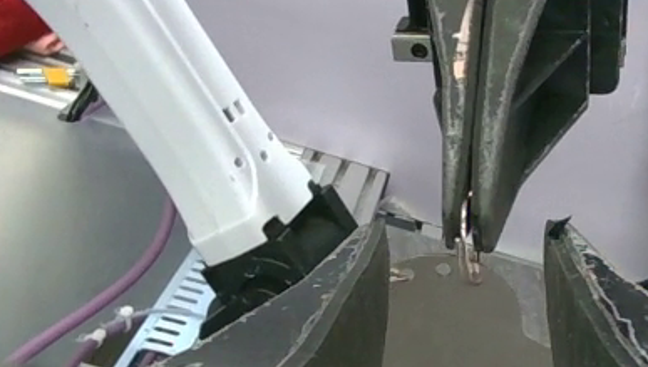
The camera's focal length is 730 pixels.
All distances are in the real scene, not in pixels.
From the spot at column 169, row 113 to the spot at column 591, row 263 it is 31cm.
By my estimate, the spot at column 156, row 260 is 59cm from the camera.
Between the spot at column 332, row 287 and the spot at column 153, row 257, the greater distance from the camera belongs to the spot at column 153, row 257.
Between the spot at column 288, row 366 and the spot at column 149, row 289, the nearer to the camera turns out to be the spot at column 288, row 366.
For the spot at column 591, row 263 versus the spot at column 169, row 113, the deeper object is the spot at column 169, row 113.
